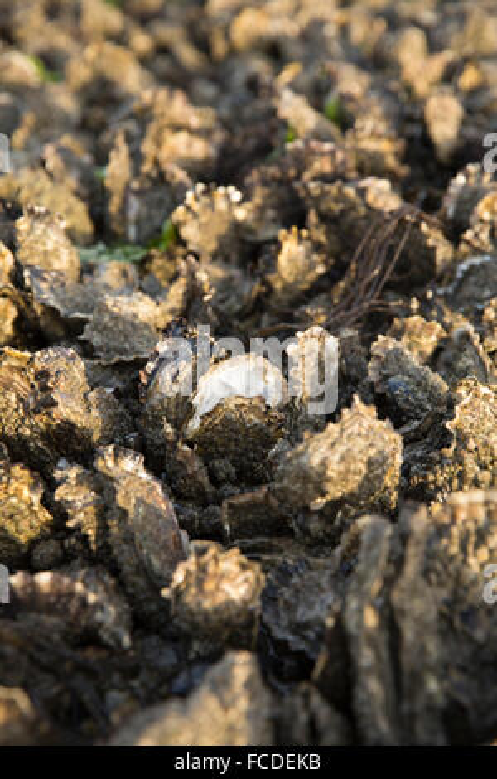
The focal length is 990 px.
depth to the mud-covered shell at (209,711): 38 centimetres
